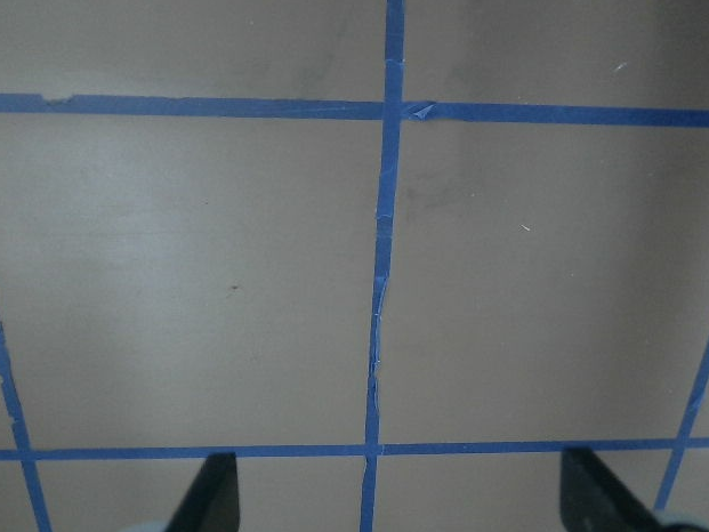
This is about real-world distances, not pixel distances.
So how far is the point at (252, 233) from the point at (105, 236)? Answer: Estimated: 86 millimetres.
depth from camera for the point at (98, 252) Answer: Somewhere near 316 millimetres.
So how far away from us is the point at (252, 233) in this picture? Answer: That's 318 millimetres.
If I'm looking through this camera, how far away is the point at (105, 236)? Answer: About 313 millimetres.
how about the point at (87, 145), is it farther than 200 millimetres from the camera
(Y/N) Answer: Y
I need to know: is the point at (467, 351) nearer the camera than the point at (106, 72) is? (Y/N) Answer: N
